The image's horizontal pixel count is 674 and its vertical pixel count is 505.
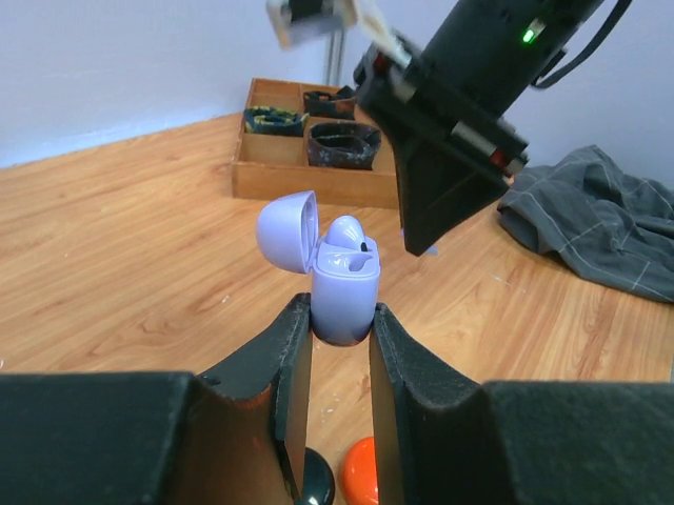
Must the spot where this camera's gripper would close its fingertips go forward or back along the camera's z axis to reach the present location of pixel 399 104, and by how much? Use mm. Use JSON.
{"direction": "forward", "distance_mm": 50}

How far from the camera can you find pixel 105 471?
3.3cm

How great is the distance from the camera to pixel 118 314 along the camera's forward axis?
0.344 m

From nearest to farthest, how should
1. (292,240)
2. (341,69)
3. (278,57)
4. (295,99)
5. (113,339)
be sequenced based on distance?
1. (292,240)
2. (113,339)
3. (295,99)
4. (278,57)
5. (341,69)

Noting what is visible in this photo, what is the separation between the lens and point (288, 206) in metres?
0.123

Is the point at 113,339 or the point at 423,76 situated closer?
the point at 423,76

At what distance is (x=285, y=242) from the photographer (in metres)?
0.120

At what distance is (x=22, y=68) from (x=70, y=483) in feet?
2.075

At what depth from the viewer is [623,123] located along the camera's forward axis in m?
0.636

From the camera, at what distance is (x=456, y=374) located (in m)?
0.081

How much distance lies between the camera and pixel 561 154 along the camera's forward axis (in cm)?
70.8

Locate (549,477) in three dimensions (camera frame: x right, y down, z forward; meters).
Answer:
(0.015, 0.016, 0.029)

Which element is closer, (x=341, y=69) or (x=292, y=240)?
(x=292, y=240)

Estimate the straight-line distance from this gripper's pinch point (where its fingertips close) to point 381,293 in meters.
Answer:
0.264

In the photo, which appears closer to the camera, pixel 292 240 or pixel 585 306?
pixel 292 240

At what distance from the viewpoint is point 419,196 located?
0.251 m

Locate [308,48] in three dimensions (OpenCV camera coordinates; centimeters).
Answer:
(-7.3, -42.7, 84.1)

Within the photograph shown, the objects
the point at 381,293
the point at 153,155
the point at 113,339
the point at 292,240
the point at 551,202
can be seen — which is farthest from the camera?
the point at 153,155

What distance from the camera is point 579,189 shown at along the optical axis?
1.768 feet

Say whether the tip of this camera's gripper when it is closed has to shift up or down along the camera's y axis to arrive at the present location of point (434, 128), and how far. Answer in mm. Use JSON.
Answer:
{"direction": "up", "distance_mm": 83}

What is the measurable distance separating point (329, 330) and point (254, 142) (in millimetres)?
484

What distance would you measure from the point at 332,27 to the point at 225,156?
434mm

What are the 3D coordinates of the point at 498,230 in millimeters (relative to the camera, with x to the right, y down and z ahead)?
(202, -33, 536)

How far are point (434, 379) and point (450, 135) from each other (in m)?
0.164

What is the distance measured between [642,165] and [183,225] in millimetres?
687

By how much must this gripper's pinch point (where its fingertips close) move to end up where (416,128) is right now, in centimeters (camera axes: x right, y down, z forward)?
(3.8, -8.3, 5.8)

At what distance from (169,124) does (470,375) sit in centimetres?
60.3
